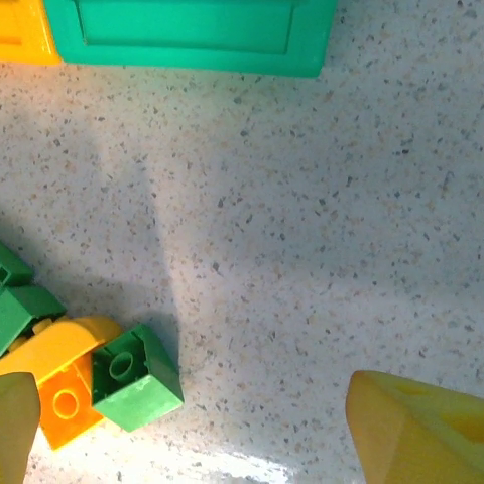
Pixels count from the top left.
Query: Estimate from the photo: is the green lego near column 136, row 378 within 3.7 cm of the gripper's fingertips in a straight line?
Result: no
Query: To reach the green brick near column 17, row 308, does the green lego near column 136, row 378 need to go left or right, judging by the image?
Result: left
